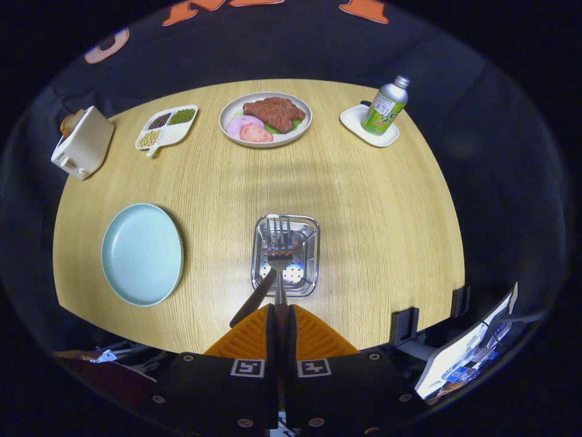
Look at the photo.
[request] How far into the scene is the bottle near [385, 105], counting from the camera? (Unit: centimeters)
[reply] In camera coordinates, the bottle near [385, 105] has a depth of 30.0 centimeters.
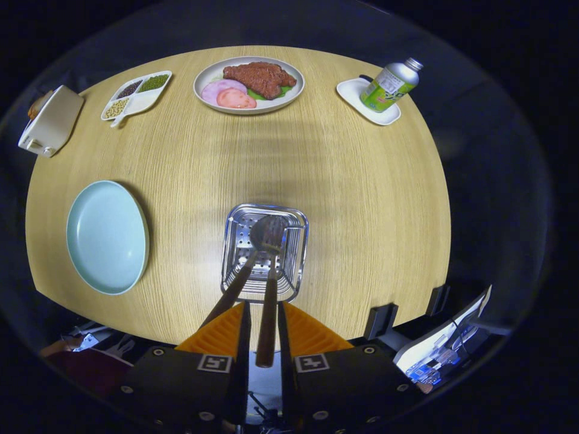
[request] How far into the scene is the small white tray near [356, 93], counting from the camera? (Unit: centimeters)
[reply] In camera coordinates, the small white tray near [356, 93] has a depth of 32.1 centimeters.
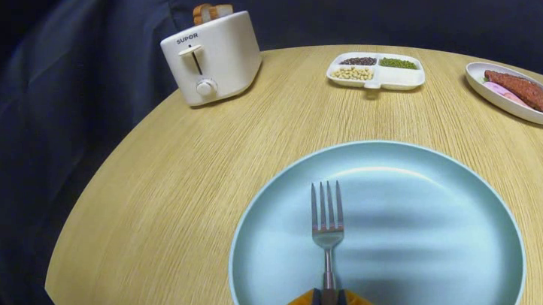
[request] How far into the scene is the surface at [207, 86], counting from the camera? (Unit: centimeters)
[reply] In camera coordinates, the surface at [207, 86] has a depth of 37.5 centimeters.
